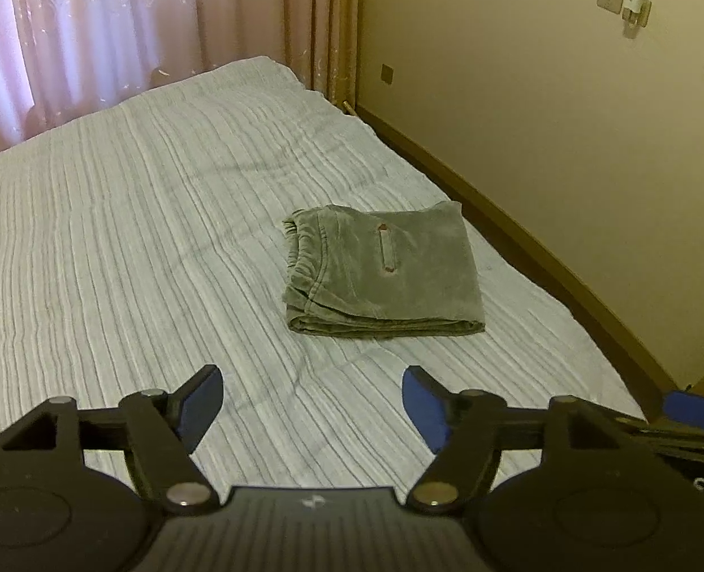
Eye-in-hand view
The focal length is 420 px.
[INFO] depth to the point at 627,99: 973 mm.
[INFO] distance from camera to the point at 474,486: 66 mm.
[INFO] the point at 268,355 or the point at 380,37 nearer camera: The point at 268,355.
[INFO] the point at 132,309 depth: 575 mm.
